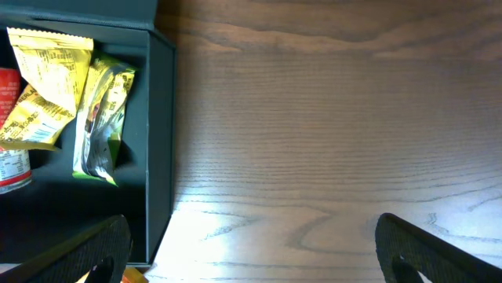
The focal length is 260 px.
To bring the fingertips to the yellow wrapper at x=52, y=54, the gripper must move 153 millimeters to the left, 50 millimeters up and 133 millimeters forward.
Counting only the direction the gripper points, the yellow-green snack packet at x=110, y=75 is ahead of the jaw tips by 146 millimeters.
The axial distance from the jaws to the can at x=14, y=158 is 113 millimeters.
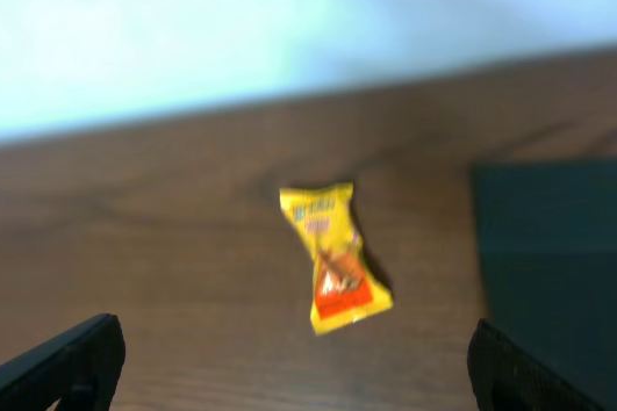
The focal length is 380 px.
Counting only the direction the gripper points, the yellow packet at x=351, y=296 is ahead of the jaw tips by 163 millimeters.
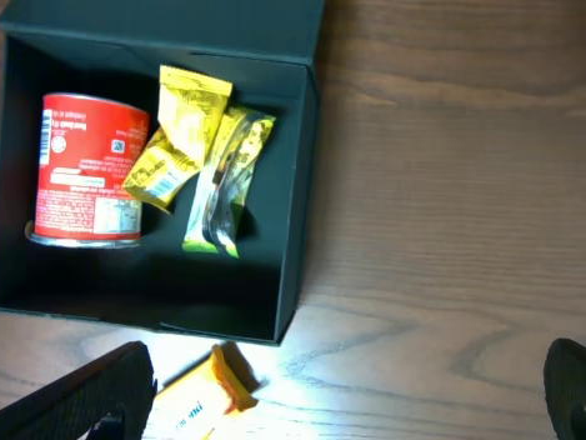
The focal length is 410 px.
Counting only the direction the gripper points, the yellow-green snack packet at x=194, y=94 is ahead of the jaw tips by 227 millimeters.
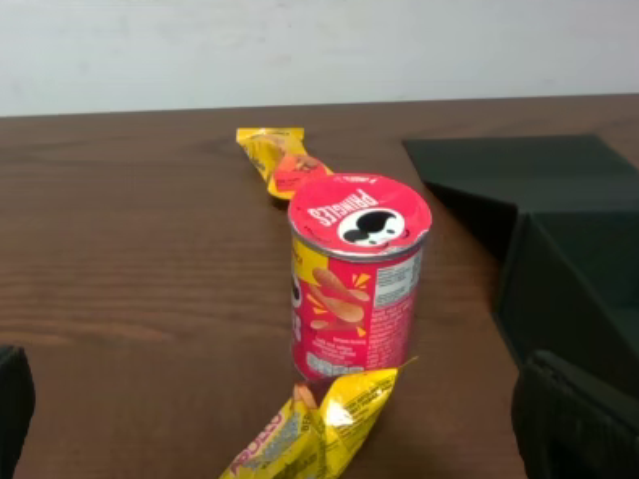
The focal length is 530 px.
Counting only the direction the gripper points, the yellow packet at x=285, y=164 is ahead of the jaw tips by 334 millimeters.
